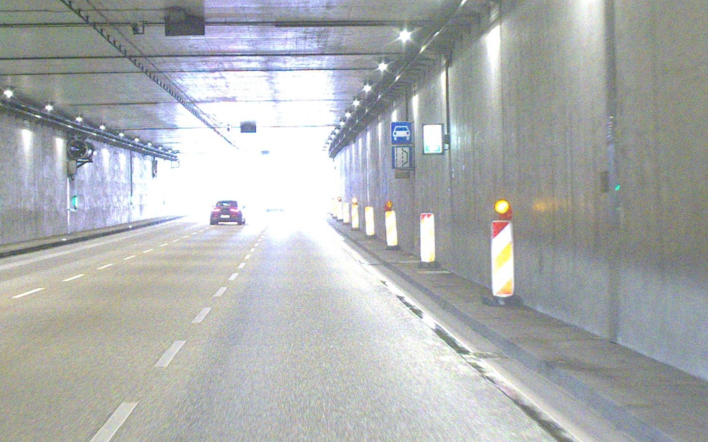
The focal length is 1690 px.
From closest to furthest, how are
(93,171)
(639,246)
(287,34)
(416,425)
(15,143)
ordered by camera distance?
1. (416,425)
2. (639,246)
3. (287,34)
4. (15,143)
5. (93,171)

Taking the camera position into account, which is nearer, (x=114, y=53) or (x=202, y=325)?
(x=202, y=325)

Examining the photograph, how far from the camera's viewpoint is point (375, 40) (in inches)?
1531

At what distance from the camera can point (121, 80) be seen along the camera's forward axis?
50973mm

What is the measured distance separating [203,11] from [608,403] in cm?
2079

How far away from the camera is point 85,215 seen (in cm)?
7071

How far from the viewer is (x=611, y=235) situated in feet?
58.5

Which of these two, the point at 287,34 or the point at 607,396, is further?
the point at 287,34

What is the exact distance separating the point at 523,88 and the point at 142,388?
11969 millimetres

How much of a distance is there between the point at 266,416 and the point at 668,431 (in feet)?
10.5

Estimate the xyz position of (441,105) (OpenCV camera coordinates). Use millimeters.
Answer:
(2027, -2668, 39356)

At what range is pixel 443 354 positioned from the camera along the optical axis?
17058 mm

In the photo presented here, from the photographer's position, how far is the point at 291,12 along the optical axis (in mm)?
32622

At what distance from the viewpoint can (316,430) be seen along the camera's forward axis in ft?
37.9

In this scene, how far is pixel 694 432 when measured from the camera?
10.2 meters

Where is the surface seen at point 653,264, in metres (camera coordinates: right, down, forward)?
(2.77, 0.40, 15.72)

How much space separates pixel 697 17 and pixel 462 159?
2109 centimetres

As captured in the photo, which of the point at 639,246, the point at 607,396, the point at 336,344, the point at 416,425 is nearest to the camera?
the point at 416,425

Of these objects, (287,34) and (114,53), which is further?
(114,53)

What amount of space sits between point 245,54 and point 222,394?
97.0 ft

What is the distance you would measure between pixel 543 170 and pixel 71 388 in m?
10.3

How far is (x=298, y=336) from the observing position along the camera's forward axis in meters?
19.3

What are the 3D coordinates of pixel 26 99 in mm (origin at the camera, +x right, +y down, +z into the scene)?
(-10939, -4017, 56242)
